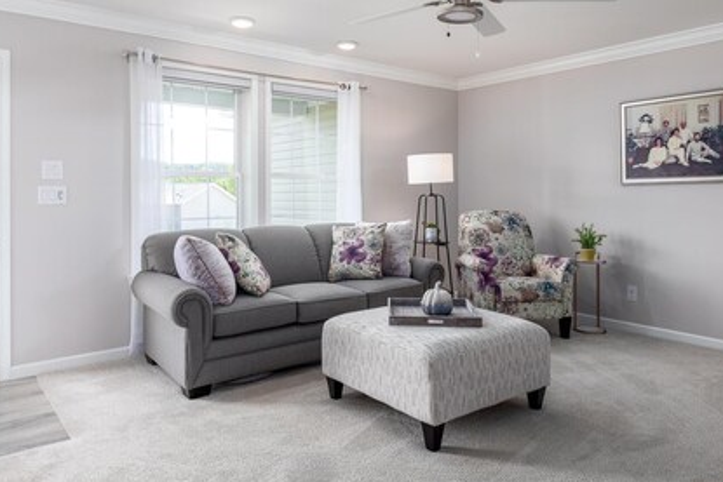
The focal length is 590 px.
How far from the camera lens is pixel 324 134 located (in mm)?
5271

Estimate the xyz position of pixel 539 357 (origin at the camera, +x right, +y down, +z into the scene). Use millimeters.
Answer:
(920, 607, 3047)

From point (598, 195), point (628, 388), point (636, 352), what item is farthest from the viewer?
point (598, 195)

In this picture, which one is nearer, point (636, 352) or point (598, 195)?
point (636, 352)

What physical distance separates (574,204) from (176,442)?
3985mm

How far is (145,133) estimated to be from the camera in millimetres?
4123

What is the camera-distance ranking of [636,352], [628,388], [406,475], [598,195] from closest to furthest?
[406,475]
[628,388]
[636,352]
[598,195]

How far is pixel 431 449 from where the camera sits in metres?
2.62

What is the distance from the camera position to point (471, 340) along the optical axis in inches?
109

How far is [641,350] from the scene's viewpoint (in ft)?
14.2

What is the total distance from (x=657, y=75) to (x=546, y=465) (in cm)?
350

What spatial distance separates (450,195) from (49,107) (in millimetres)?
3803

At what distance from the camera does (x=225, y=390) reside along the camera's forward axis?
3.47 metres

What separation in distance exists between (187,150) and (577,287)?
3545 millimetres

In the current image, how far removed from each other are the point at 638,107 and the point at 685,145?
1.64 ft

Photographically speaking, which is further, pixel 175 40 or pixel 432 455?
pixel 175 40

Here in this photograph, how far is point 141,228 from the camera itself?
411cm

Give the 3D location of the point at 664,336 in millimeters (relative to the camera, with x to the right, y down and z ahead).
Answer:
(2418, 768, 4708)

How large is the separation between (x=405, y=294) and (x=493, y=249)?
3.30 feet

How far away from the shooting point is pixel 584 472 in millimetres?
2413

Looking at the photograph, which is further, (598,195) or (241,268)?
(598,195)

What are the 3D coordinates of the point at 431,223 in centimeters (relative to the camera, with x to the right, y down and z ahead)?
(70, -17, 592)

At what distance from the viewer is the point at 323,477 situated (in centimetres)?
239
